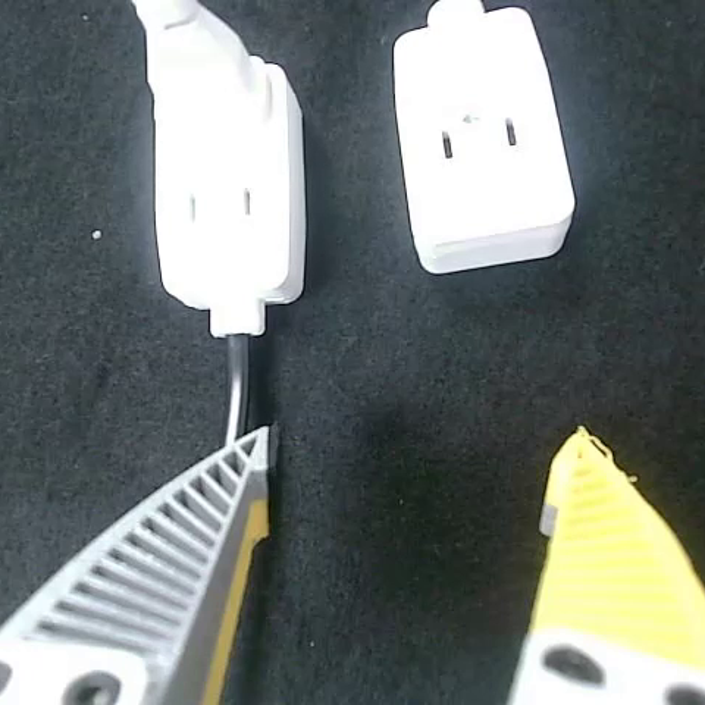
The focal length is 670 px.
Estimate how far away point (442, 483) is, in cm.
13.9
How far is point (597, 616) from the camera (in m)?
0.082
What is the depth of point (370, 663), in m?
0.137
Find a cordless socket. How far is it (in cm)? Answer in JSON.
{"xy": [485, 140], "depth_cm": 12.8}
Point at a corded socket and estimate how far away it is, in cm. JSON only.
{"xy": [229, 193], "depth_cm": 13.6}
